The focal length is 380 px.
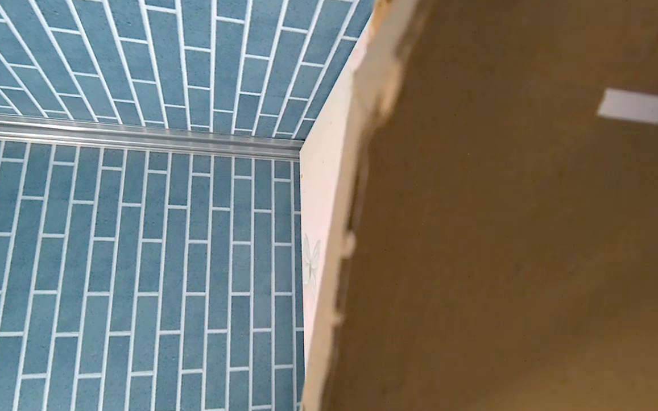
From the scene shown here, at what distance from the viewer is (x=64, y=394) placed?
0.587 meters

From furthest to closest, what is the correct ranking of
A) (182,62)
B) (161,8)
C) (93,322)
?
(93,322), (182,62), (161,8)

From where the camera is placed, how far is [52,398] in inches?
22.83

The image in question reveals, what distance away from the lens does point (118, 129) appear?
70.7cm

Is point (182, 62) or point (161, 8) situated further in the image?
point (182, 62)

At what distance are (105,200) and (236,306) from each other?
304mm

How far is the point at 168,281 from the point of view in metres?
0.683

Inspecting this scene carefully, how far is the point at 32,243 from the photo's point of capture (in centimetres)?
62.9

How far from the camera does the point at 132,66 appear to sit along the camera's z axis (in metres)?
0.552

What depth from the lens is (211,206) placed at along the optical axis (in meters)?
0.744

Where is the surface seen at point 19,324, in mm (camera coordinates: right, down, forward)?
(-511, 184, 592)

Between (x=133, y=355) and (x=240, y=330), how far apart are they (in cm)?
18.6

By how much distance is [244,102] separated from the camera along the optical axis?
65.8 centimetres

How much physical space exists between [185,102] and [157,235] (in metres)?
0.236

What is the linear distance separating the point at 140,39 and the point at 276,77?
19.6 cm

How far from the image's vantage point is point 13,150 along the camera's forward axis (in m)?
0.659

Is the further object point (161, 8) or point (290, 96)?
point (290, 96)

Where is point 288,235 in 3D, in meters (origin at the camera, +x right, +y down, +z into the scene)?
(-0.085, 0.060, 0.774)

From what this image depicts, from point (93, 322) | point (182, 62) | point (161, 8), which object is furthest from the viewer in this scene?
point (93, 322)

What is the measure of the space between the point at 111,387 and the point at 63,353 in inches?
3.73

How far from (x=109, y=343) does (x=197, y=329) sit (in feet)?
0.478

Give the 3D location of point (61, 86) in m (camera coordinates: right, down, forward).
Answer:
(-0.422, -0.174, 0.583)

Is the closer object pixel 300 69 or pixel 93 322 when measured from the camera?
pixel 300 69
